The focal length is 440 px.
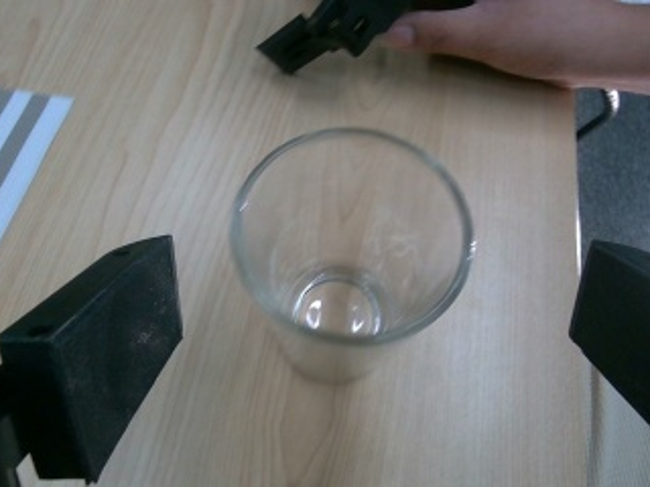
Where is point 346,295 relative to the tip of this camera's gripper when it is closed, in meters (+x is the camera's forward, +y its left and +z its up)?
(0.108, 0.002, -0.018)

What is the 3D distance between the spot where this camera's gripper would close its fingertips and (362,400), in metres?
0.11

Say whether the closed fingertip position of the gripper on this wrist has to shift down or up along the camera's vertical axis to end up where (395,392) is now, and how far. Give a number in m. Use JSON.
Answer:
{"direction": "down", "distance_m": 0.062}

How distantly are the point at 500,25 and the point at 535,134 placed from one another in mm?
66

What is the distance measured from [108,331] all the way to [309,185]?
0.09 metres

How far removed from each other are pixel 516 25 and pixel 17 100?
29.3 centimetres

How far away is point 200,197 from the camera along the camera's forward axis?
0.24 m

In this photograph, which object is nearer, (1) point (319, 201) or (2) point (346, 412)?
(1) point (319, 201)

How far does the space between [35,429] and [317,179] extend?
0.10m

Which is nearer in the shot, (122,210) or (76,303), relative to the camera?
(76,303)

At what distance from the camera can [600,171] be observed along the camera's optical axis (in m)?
0.98

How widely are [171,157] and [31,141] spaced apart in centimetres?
8.2

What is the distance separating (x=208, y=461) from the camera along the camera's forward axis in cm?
19.3

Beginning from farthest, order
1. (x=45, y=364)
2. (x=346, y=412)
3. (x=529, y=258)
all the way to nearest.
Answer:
(x=529, y=258) → (x=346, y=412) → (x=45, y=364)

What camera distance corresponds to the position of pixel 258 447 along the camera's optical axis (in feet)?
0.64

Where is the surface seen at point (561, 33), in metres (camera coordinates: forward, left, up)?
(0.236, -0.129, 0.115)

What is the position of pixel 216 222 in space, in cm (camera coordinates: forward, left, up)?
(23.7, 5.8, 1.1)

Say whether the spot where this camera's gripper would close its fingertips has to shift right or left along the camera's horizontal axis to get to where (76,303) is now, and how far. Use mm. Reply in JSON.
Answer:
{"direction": "left", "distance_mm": 51}

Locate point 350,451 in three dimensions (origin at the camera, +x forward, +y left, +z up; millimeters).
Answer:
(195, -11, -92)

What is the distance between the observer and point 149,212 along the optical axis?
0.784ft

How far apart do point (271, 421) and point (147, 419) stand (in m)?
0.06

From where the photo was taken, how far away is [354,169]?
14.1 centimetres

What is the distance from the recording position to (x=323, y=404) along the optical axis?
202 mm

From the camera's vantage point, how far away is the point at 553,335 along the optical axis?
0.21 m

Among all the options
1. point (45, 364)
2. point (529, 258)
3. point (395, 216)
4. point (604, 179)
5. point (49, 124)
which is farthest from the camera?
point (604, 179)

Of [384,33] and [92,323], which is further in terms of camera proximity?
[384,33]

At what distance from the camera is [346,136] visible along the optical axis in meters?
0.13
